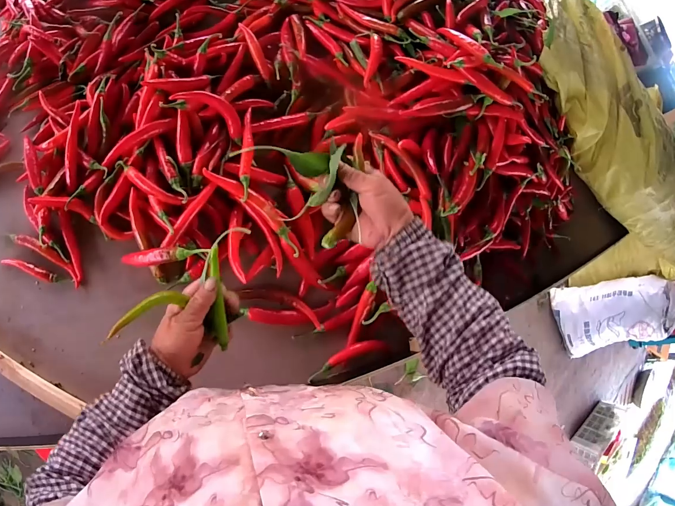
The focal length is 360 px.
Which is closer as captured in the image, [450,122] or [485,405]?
[485,405]

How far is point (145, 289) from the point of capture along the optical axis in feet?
1.51

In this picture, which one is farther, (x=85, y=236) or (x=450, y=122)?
(x=450, y=122)

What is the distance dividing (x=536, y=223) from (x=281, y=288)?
534 mm

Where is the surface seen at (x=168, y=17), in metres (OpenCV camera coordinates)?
(-0.299, -0.444, 0.510)

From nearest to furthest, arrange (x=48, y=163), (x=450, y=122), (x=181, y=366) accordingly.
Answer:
(x=181, y=366) < (x=48, y=163) < (x=450, y=122)

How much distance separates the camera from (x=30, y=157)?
0.38m

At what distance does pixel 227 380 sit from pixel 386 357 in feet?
0.84

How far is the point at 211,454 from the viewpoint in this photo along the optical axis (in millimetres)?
214

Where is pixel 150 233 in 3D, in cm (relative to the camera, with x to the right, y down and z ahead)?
(-26.8, -2.7, 46.5)

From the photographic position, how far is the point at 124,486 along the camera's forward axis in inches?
7.84

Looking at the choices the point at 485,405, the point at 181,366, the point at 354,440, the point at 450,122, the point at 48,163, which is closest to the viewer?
the point at 354,440

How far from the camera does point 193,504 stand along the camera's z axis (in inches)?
6.77

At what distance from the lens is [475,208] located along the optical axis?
572 millimetres

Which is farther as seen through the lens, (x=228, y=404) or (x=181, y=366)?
(x=181, y=366)

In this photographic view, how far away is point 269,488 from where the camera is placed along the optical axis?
0.18 m

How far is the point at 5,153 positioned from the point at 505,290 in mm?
948

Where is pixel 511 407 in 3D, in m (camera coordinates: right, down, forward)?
(0.145, 0.123, 0.246)

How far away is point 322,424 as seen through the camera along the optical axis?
246 mm

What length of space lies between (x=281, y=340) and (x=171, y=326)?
0.689 ft

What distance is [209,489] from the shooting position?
0.599 ft

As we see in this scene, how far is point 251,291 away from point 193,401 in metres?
0.22

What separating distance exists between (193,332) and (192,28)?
0.55 metres
